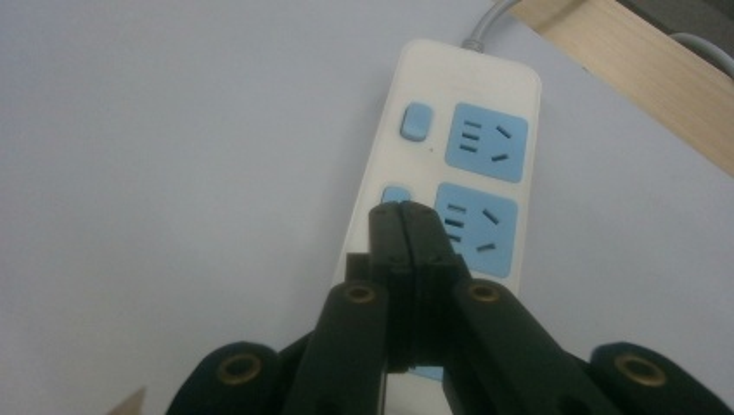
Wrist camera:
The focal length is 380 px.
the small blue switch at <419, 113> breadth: 0.013 m
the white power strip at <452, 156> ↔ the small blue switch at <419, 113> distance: 0.026 m
